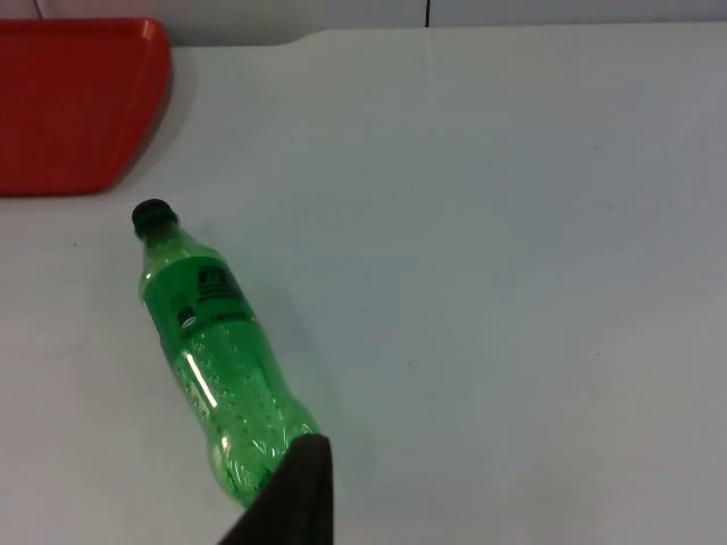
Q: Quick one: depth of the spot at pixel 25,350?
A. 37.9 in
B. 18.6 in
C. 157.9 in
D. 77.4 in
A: B.
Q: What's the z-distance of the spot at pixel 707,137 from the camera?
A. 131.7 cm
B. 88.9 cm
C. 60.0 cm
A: C.
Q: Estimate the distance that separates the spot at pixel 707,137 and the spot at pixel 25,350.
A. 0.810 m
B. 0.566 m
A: B.
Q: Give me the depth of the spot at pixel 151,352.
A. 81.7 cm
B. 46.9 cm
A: B.
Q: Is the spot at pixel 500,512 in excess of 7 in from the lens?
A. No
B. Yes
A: B.
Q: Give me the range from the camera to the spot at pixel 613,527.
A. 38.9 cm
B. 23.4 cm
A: A.
